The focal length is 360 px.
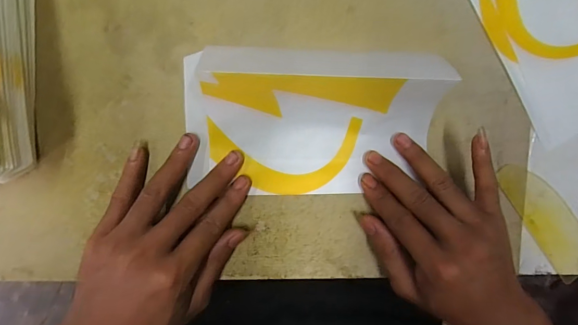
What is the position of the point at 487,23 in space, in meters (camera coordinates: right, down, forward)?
(0.159, -0.111, 0.276)

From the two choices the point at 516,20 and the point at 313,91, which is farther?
the point at 516,20

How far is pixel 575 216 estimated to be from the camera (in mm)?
305

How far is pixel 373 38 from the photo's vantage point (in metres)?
0.28

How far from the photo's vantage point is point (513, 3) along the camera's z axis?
0.902ft

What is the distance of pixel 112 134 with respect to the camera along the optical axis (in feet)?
0.91

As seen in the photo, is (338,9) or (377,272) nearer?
(338,9)

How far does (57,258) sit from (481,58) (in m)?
0.37

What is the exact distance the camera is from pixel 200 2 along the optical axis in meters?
0.27

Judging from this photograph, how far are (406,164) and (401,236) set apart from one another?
0.184ft

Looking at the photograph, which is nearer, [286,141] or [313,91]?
[313,91]

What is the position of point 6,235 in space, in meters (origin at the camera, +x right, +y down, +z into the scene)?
(-0.213, 0.054, 0.285)

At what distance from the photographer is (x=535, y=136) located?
294mm

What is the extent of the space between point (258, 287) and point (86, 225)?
0.16m

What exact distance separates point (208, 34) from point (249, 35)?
0.03m

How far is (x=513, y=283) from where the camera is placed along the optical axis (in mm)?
259

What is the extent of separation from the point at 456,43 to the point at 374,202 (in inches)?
5.68

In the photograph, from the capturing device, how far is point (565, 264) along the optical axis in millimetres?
310

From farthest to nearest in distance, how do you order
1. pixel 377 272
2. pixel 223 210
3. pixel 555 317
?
pixel 555 317, pixel 377 272, pixel 223 210

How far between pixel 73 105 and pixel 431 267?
0.28 metres

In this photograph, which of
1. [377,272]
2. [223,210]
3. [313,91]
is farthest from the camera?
[377,272]

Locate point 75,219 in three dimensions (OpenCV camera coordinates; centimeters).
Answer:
(-16.3, 4.3, 28.5)

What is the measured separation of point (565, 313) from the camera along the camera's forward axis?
110.5 centimetres
